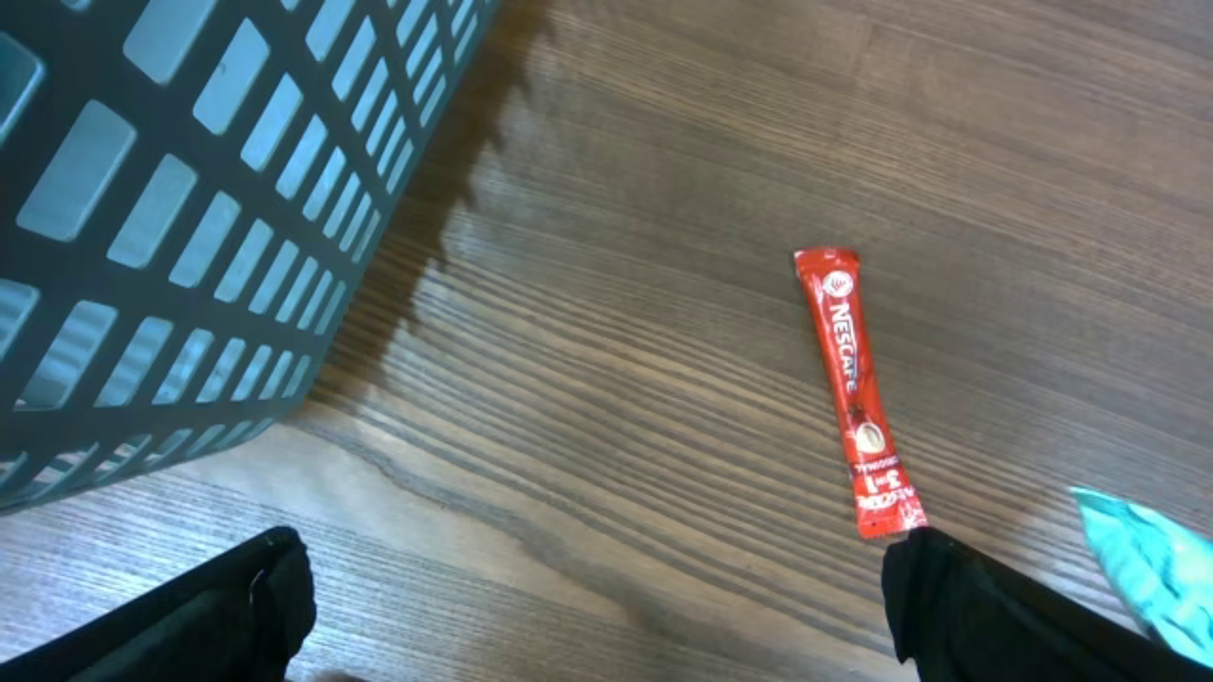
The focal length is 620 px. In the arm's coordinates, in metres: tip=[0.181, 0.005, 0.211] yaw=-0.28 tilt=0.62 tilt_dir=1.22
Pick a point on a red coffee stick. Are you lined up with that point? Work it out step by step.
Red coffee stick: pixel (891, 512)
Where the gripper would land if lowered straight down: (584, 476)
Error right in the picture ≈ 0.158 m
Error up in the picture ≈ -0.018 m
Picture right, in the arm's axes = (cos(yaw), sin(yaw)) = (cos(-0.28), sin(-0.28)) = (0.961, -0.276)
Picture up, in the arm's axes = (-sin(yaw), cos(yaw)) = (0.276, 0.961)
Move = error right · picture right + error up · picture up = 0.158 · (0.961, -0.276) + (-0.018) · (0.276, 0.961) = (0.147, -0.061) m
Goal = tip + move = (0.181, 0.005) + (0.147, -0.061) = (0.328, -0.056) m
Length of the move = √(0.147² + (-0.061)²) = 0.159 m
Lined up (within 0.02 m)? 0.159 ≥ 0.02, so no
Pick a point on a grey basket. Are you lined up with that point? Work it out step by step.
Grey basket: pixel (217, 122)
Where the gripper would land if lowered straight down: (584, 476)
Error right in the picture ≈ -0.094 m
Error up in the picture ≈ 0.094 m
Picture right, in the arm's axes = (cos(yaw), sin(yaw)) = (cos(-0.28), sin(-0.28)) = (0.961, -0.276)
Picture up, in the arm's axes = (-sin(yaw), cos(yaw)) = (0.276, 0.961)
Move = error right · picture right + error up · picture up = -0.094 · (0.961, -0.276) + 0.094 · (0.276, 0.961) = (-0.064, 0.116) m
Goal = tip + move = (0.181, 0.005) + (-0.064, 0.116) = (0.117, 0.121) m
Length of the move = √((-0.064)² + 0.116²) = 0.132 m
Lined up (within 0.02 m)? 0.132 ≥ 0.02, so no
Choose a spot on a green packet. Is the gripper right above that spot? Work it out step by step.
Green packet: pixel (1157, 557)
Where the gripper would land if lowered straight down: (584, 476)
Error right in the picture ≈ 0.307 m
Error up in the picture ≈ -0.043 m
Picture right, in the arm's axes = (cos(yaw), sin(yaw)) = (cos(-0.28), sin(-0.28)) = (0.961, -0.276)
Picture up, in the arm's axes = (-sin(yaw), cos(yaw)) = (0.276, 0.961)
Move = error right · picture right + error up · picture up = 0.307 · (0.961, -0.276) + (-0.043) · (0.276, 0.961) = (0.283, -0.126) m
Goal = tip + move = (0.181, 0.005) + (0.283, -0.126) = (0.464, -0.121) m
Length of the move = √(0.283² + (-0.126)²) = 0.310 m
Lined up (within 0.02 m)? 0.310 ≥ 0.02, so no
